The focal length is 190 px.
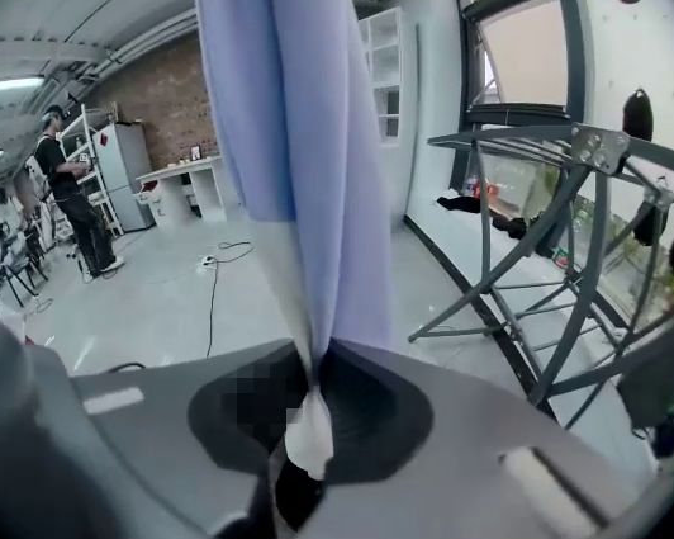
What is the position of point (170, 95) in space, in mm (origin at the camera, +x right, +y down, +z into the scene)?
(-2153, -2231, 1338)

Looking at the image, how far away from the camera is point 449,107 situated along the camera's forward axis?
1.054 metres

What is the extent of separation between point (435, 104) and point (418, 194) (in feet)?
2.448

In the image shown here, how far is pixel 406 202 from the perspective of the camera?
5.708ft

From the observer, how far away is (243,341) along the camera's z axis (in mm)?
877

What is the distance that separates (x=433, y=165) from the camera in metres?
1.326

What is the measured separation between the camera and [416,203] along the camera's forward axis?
1621mm

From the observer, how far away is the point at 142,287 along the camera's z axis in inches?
43.48

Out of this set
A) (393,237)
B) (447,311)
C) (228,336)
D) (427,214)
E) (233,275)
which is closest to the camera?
(447,311)

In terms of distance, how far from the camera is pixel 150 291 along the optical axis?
108.6 cm

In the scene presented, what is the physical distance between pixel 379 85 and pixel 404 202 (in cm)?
105.4

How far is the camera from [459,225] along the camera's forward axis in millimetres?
1104

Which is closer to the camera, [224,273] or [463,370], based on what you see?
[463,370]

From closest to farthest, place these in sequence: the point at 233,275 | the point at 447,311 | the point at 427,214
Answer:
the point at 447,311
the point at 233,275
the point at 427,214

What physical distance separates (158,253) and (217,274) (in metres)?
0.959

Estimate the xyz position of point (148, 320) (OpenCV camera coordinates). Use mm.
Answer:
(-1183, 367, 895)

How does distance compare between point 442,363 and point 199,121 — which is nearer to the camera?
point 442,363

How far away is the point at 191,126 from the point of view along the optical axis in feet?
5.510

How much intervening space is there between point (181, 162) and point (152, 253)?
1392 millimetres

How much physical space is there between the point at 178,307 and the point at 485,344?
1781mm

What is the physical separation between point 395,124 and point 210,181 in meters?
2.094

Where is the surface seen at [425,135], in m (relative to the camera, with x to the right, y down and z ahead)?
(0.734, -1.048, 1.264)

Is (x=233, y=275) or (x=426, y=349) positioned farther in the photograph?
(x=233, y=275)
